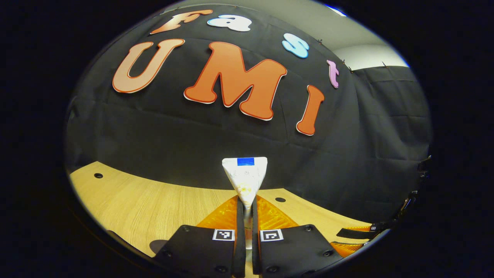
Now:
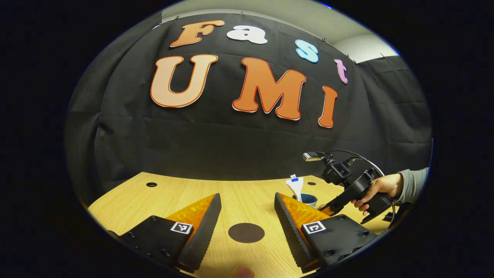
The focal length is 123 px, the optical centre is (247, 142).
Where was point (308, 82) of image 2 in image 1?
[289, 76]
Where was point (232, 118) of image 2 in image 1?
[185, 110]
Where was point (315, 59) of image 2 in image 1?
[304, 55]
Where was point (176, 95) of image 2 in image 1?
[131, 80]
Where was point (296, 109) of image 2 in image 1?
[268, 107]
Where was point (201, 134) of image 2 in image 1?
[146, 125]
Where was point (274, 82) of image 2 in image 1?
[243, 71]
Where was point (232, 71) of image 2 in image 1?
[195, 56]
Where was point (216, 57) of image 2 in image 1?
[183, 41]
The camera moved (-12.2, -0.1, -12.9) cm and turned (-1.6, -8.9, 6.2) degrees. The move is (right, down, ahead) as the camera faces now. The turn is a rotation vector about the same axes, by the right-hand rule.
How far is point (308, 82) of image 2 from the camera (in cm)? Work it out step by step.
In image 1: (289, 76)
Lens distortion: too large to triangulate
Depth ≈ 60.6 cm
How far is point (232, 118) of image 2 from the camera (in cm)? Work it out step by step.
In image 1: (185, 110)
Lens distortion: too large to triangulate
Depth ≈ 55.4 cm
